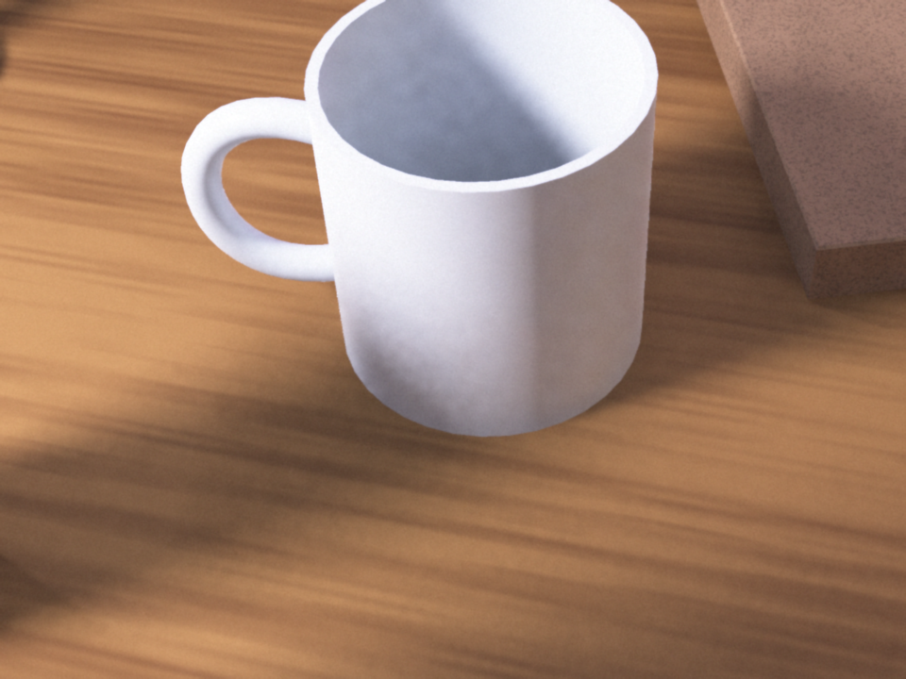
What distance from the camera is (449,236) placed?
0.329m

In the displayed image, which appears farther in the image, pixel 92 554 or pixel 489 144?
pixel 489 144

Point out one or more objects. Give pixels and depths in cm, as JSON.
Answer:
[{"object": "mug", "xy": [462, 259], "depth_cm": 33.4}]

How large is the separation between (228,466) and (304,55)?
171 millimetres

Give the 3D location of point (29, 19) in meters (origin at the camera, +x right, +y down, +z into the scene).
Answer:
(-0.147, -0.111, 0.514)

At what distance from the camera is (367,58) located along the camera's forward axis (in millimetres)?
373

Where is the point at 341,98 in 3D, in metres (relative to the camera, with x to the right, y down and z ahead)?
(-0.028, -0.060, 0.369)

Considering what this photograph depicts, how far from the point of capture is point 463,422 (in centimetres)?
37.8

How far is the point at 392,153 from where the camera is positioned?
1.315 feet

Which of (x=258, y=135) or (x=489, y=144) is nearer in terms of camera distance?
(x=258, y=135)

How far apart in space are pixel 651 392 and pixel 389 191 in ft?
0.335

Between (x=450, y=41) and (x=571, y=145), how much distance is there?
0.044 m

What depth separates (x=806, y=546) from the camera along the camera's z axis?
35.4cm

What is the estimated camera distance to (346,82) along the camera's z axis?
0.369 m

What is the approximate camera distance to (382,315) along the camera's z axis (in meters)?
0.361

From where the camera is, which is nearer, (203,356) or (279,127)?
(279,127)

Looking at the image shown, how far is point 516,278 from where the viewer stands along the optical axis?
339 mm

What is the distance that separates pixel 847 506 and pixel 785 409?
0.033 metres
